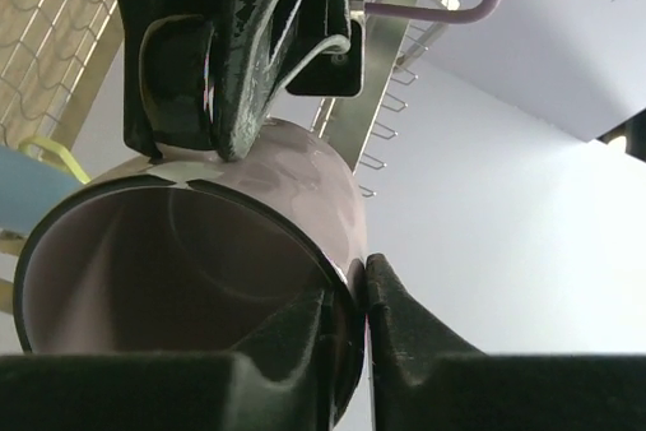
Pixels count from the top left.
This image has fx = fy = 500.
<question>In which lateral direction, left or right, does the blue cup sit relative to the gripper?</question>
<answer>Looks like left.</answer>
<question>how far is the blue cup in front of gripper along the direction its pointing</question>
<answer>Approx. 21.5 cm.</answer>
